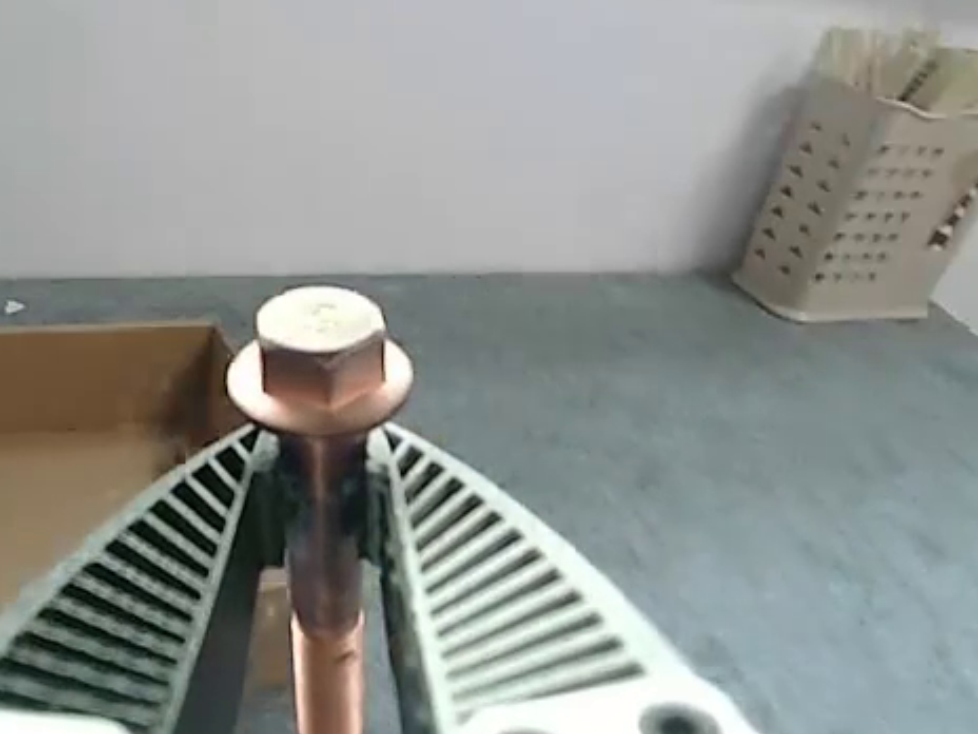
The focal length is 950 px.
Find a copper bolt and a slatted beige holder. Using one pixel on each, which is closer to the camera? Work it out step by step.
Copper bolt: pixel (319, 378), depth ≈ 11.1 cm
Slatted beige holder: pixel (882, 188), depth ≈ 60.7 cm
Depths: 11.1 < 60.7
Closer to the camera: copper bolt
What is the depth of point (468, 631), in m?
0.091
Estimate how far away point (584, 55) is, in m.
0.560
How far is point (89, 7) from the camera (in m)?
0.450
